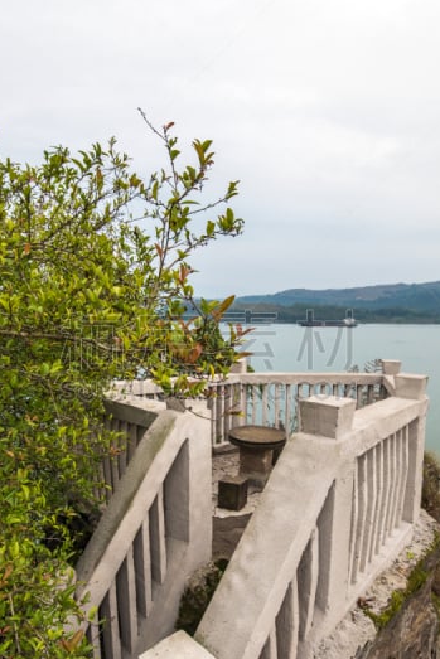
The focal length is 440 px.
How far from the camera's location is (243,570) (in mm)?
2625

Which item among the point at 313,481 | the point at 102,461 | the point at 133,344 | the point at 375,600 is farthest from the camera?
the point at 102,461

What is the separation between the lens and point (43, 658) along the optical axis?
68.1 inches

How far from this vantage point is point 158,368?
7.32ft

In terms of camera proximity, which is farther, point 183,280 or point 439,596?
point 439,596

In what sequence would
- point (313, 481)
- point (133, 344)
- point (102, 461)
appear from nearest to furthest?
point (133, 344), point (313, 481), point (102, 461)

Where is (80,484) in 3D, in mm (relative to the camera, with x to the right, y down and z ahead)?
(-1123, 1254, 3374)

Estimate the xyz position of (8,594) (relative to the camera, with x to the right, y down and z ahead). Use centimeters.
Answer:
(-81, 102, 157)

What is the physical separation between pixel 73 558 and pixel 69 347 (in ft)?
9.68

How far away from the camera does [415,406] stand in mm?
4042

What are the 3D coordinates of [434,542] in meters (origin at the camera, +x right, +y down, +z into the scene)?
(2.19, 2.20, 4.37)

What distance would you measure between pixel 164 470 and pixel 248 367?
19.8 ft

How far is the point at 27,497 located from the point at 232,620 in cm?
141

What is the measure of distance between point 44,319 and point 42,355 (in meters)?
0.67

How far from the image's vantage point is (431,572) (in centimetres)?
424

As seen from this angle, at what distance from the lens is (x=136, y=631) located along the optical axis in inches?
137

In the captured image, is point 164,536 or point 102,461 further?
point 102,461

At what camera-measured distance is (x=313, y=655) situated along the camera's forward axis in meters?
2.89

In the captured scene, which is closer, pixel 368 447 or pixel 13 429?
pixel 13 429

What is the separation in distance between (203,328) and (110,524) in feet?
6.43

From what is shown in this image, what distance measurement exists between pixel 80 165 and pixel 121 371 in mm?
1313

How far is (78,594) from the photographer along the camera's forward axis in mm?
3253

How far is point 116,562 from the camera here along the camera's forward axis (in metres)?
3.29
